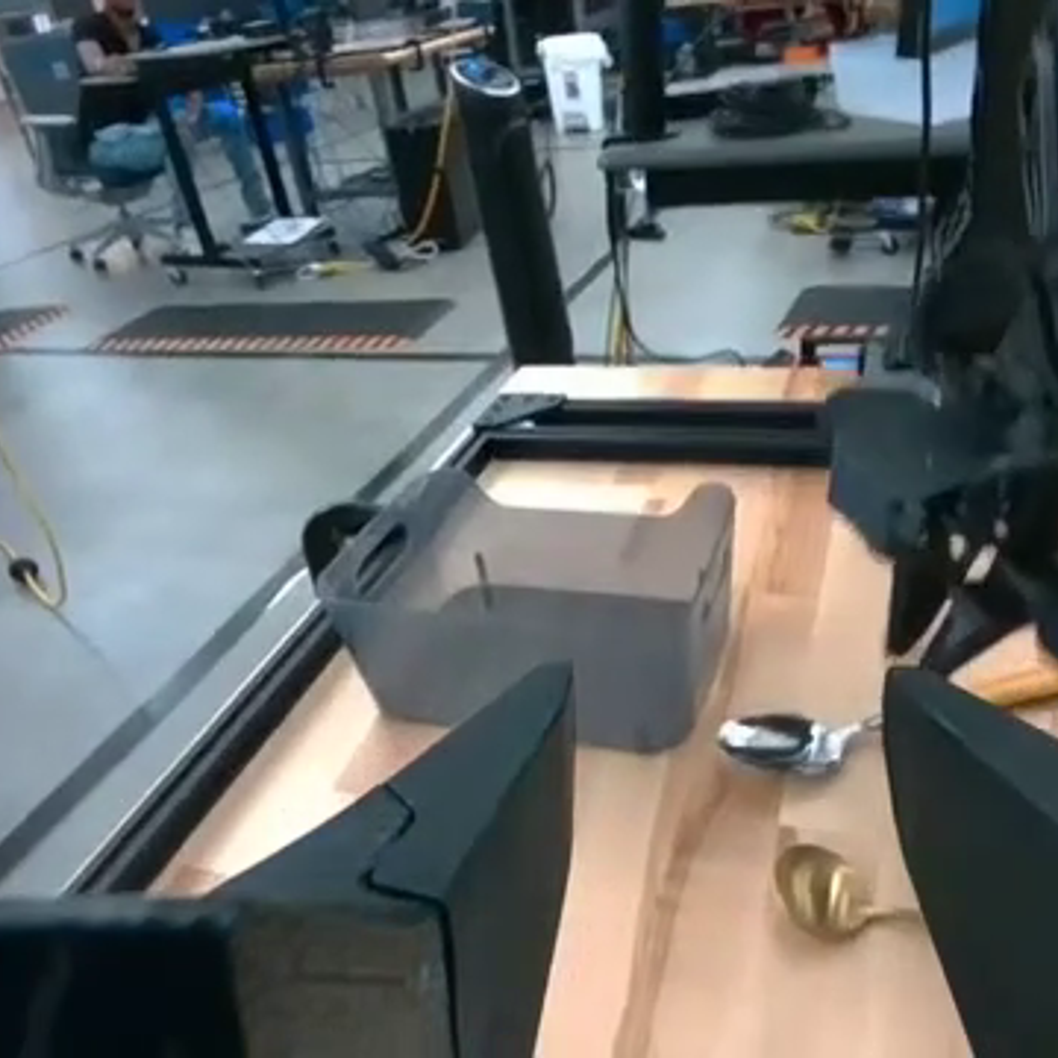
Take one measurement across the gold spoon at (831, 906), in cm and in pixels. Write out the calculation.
True size: about 2.9 cm
Edge pixels: (811, 933), (855, 874)
Size in pixels = sqrt((855 - 811)^2 + (933 - 874)^2) = 74 px
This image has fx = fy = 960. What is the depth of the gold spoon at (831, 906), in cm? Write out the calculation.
Depth = focal length * true size / size in pixels = 960 * 2.9 / 74 = 37.6 cm
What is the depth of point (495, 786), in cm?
7.4
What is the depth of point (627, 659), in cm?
44.1
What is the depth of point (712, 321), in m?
3.251
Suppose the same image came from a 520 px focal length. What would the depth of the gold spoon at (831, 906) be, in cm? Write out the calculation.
Depth = focal length * true size / size in pixels = 520 * 2.9 / 74 = 20.4 cm
